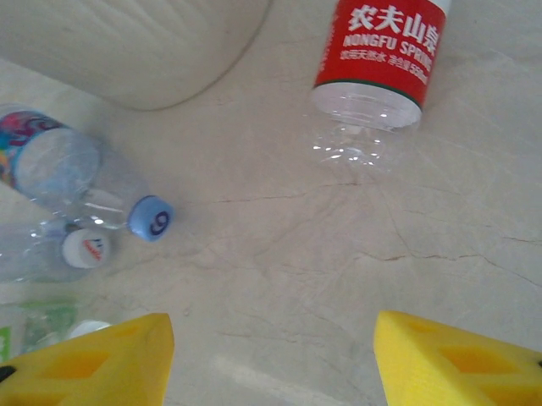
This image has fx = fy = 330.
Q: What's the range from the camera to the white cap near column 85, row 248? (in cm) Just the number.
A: 26.0
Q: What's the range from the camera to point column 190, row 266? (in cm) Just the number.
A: 26.3
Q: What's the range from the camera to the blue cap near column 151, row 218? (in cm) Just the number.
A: 23.4
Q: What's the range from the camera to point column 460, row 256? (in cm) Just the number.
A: 19.3
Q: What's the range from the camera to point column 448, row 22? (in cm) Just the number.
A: 21.1
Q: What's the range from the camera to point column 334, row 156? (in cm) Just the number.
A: 22.9
